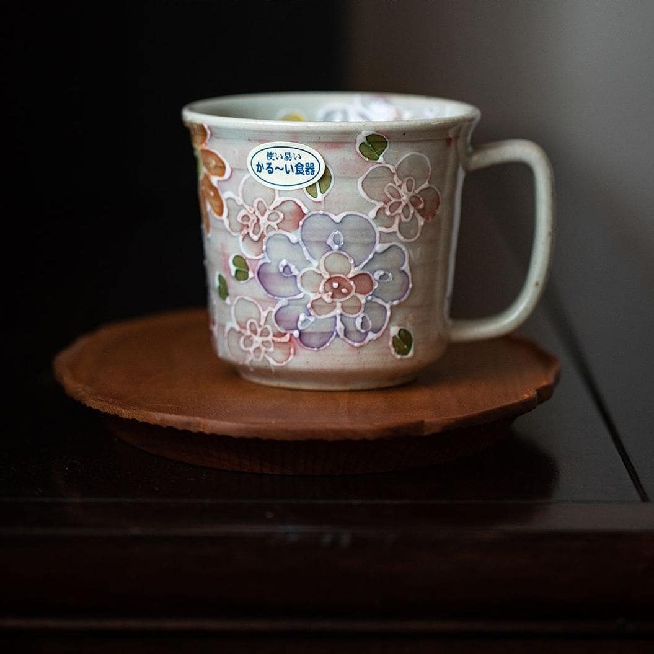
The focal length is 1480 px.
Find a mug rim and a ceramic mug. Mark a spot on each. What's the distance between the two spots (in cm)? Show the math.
Mug rim: at (278, 125), depth ~ 42.7 cm
Ceramic mug: at (344, 231), depth ~ 43.7 cm
Difference across the image ~ 3.6 cm
Depth difference = 43.7 - 42.7 = 1.0 cm
Total distance = sqrt(difference across the image**2 + depth difference**2) = sqrt(3.6**2 + 1.0**2) = 3.7 cm
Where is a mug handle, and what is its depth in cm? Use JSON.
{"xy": [538, 243], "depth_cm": 47.0}
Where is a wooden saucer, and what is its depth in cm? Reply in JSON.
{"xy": [297, 419], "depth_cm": 42.3}
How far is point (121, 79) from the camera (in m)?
0.63
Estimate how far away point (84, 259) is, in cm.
66.5
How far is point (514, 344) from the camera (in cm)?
51.7
